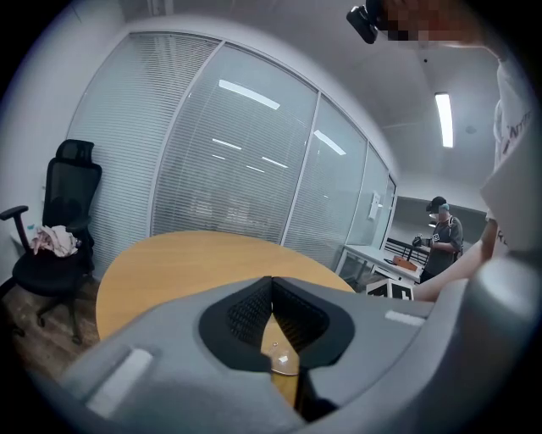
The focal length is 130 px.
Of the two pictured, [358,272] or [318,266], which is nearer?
[318,266]

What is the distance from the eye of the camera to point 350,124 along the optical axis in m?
1.319

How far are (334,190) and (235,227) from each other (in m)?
1.143

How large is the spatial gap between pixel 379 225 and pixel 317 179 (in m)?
2.198

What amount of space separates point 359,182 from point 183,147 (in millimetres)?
2031

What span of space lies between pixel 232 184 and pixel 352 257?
2170 millimetres

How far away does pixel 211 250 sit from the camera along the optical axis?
0.571 m

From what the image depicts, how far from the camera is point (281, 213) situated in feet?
3.680

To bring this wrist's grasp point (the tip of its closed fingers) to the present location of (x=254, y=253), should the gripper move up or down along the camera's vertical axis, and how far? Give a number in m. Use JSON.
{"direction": "down", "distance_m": 0.167}

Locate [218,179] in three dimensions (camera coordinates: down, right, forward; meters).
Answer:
(-0.246, -0.374, 0.859)

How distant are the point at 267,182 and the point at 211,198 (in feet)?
1.469

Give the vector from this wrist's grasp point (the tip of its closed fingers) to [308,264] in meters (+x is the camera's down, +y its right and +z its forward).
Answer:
(0.250, 0.222, 0.612)

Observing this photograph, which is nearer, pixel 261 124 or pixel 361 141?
pixel 261 124

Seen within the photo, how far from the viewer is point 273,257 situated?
70.7 cm

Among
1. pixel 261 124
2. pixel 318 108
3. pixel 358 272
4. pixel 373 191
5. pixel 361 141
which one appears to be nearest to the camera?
pixel 261 124

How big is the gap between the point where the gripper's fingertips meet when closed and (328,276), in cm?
63.3

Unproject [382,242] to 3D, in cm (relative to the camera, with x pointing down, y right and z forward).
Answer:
(74.0, 282.9, 258.4)

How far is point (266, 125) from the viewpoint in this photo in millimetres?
915

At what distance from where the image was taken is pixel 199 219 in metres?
0.855

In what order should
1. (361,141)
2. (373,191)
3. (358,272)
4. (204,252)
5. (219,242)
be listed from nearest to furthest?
1. (204,252)
2. (219,242)
3. (361,141)
4. (373,191)
5. (358,272)

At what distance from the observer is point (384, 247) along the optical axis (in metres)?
2.695

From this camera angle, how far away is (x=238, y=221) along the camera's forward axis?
3.206 ft

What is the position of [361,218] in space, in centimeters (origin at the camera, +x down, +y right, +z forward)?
(7.2, 141.0, 174.5)

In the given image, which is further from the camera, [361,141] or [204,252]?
[361,141]

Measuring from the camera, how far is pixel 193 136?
728 mm

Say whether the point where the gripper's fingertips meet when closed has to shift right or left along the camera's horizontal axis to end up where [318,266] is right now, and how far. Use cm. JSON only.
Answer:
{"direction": "right", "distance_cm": 28.3}

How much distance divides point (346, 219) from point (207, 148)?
1.741 meters
